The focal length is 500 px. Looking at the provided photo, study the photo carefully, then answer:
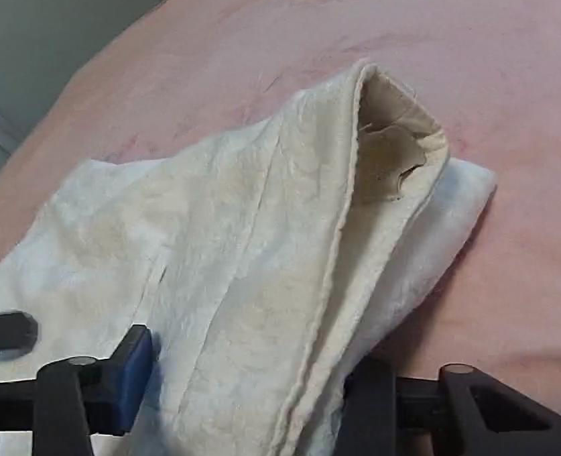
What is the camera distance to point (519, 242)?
0.417 ft

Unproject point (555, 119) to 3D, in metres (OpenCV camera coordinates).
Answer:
(0.089, -0.034, 0.142)

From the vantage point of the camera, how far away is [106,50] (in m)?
0.774

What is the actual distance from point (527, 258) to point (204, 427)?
9.1 centimetres

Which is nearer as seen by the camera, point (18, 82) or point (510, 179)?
point (510, 179)

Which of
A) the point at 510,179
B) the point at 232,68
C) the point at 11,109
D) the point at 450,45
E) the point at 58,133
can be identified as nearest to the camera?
the point at 510,179

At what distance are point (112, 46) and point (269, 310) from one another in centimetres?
77.5

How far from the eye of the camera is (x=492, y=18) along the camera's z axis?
0.191 metres

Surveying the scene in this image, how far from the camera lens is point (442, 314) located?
0.426 ft

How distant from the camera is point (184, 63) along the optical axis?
1.449 ft

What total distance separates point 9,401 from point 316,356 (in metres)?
0.060

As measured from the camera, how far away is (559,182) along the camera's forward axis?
12.8 centimetres

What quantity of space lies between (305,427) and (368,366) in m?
0.018

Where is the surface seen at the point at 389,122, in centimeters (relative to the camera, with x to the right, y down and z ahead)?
(2.6, -2.5, 11.7)

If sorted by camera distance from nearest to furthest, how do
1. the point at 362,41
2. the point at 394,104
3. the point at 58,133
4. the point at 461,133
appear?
1. the point at 394,104
2. the point at 461,133
3. the point at 362,41
4. the point at 58,133

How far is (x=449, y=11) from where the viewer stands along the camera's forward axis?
216 mm

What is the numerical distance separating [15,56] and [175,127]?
3.447 ft

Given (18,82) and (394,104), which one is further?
(18,82)

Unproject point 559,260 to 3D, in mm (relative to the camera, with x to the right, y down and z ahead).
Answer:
(72, 8, 115)

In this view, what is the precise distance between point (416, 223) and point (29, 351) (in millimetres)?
183

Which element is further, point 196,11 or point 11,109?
point 11,109

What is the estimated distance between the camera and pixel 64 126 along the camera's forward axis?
620 millimetres

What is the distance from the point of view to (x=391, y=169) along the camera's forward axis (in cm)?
11.6
